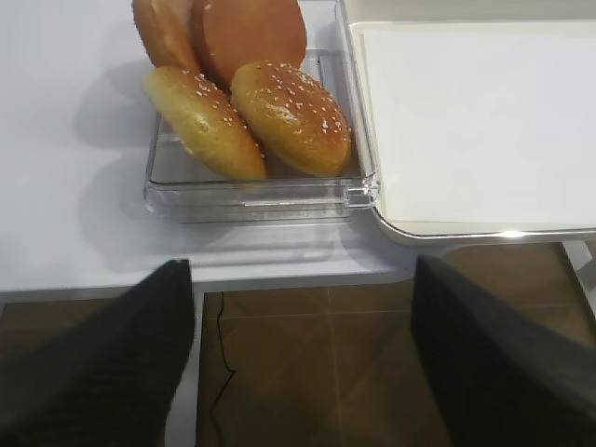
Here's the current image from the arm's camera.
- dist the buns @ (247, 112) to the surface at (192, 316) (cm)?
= 17.1
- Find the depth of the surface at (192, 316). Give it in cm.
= 12.0
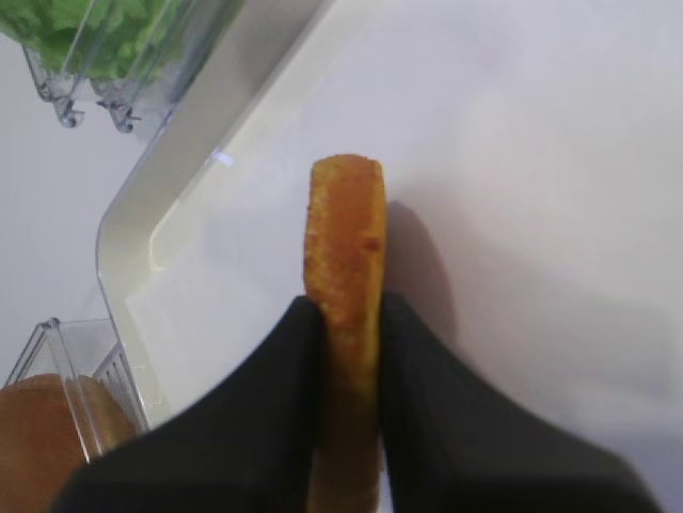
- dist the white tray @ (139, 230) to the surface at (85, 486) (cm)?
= 24.4
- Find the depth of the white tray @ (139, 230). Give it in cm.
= 27.9
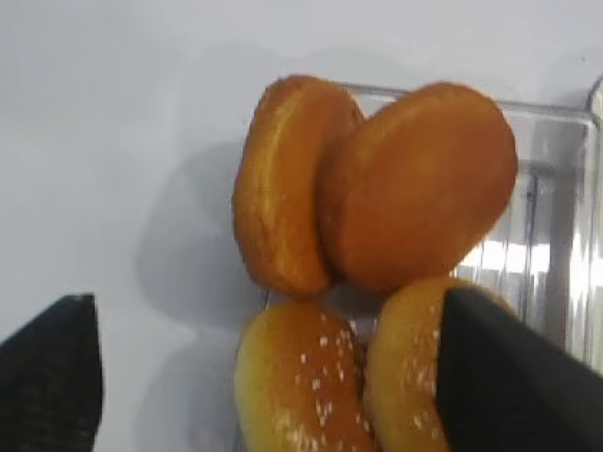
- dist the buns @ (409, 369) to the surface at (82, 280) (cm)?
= 18.2
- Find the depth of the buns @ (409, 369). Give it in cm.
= 27.0
